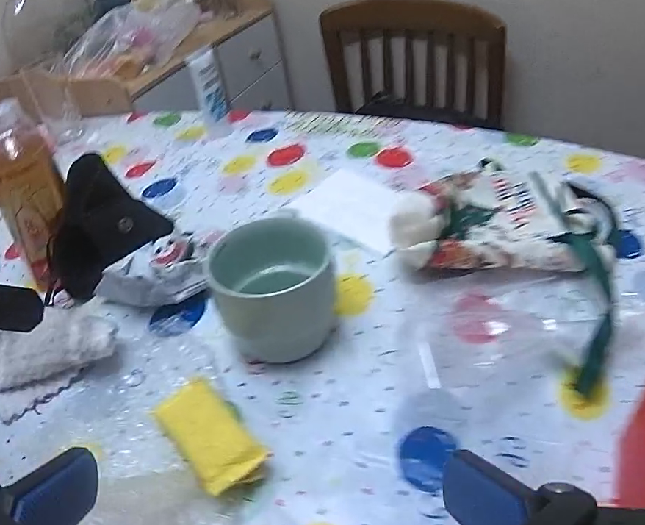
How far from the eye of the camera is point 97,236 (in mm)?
472

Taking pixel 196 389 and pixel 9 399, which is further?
pixel 9 399

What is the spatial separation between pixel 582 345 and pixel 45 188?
0.46 m

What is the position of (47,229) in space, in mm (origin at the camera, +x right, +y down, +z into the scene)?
(-252, -36, 461)

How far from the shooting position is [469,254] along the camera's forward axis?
40.6cm

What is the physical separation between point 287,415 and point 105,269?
0.729 ft

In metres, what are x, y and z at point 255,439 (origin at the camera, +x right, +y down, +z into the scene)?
(-0.039, 0.104, 0.311)

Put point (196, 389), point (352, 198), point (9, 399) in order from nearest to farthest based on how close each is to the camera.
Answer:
point (196, 389) → point (9, 399) → point (352, 198)

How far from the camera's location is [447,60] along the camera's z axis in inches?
47.49

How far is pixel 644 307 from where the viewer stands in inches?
15.22

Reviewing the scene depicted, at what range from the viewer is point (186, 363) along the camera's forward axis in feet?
1.31

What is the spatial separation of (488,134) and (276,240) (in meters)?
0.35

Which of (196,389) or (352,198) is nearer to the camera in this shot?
(196,389)

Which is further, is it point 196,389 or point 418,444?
point 196,389

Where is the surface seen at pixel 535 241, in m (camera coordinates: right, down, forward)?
(0.174, -0.020, 0.425)

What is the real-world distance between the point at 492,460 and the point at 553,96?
112.5cm

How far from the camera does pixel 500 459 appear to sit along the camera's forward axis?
0.996ft

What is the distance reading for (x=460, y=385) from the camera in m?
0.35

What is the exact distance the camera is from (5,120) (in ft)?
1.34

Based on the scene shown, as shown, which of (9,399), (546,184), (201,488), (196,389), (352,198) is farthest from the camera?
(352,198)

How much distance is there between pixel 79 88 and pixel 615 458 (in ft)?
3.07

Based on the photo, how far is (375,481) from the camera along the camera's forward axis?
0.30m

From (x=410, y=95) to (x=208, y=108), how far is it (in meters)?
0.76
